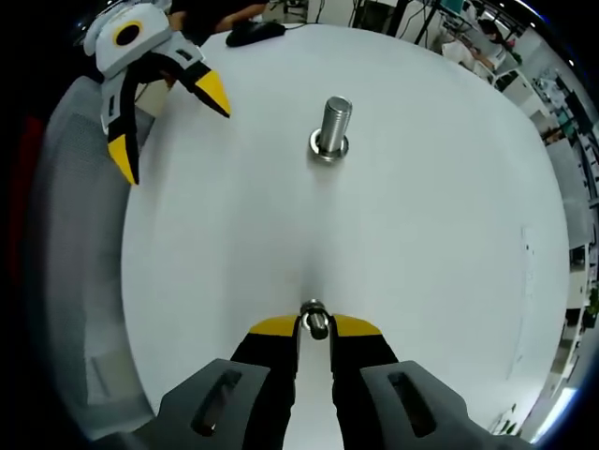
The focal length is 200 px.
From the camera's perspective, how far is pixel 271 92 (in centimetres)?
19.7

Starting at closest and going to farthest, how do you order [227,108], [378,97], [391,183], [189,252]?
[227,108], [189,252], [391,183], [378,97]

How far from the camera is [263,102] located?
0.193 metres

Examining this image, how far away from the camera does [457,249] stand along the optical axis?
17.0cm

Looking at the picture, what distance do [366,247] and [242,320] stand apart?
4.84 inches

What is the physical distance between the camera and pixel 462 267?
0.546 ft

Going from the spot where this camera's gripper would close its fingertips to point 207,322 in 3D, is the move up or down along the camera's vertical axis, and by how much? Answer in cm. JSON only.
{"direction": "down", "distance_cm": 2.1}

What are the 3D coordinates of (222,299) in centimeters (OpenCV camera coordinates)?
(-7.3, 6.0, 15.2)

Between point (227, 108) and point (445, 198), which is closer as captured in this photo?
point (227, 108)

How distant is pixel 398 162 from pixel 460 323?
19.4cm

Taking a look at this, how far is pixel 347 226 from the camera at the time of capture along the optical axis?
16.9 centimetres

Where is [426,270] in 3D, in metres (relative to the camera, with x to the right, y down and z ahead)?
(0.115, 0.040, 0.164)

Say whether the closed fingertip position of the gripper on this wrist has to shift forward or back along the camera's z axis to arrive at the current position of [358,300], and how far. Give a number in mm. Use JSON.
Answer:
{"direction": "forward", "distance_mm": 32}

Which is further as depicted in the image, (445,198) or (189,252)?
(445,198)

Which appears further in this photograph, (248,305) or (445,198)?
(445,198)

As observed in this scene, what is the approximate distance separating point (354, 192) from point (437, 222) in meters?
0.096

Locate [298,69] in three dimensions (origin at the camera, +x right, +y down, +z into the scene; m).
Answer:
(-0.012, -0.219, 0.208)

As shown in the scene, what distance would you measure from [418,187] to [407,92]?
16.2cm

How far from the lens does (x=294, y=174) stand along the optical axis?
0.577ft

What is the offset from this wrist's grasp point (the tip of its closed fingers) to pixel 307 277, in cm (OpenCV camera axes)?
(-0.4, -2.2, 3.4)

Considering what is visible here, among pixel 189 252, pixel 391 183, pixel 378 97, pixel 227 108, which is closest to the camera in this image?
pixel 227 108

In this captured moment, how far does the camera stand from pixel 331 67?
213 mm

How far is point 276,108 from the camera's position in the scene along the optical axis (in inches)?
7.53

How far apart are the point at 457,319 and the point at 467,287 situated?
0.038 meters

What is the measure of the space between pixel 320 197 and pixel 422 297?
13.6 cm

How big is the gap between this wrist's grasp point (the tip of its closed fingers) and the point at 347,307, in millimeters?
43

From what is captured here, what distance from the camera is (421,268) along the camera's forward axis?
0.164 metres
